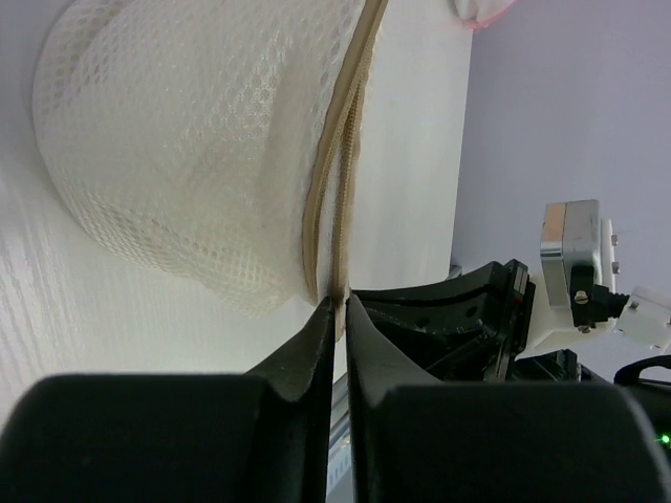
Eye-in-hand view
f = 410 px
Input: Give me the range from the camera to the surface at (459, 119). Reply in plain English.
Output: I'd say 63 cm.
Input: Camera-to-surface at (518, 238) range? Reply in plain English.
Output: Close to 73 cm.
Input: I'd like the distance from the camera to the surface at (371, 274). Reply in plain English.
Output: Depth: 47 cm.
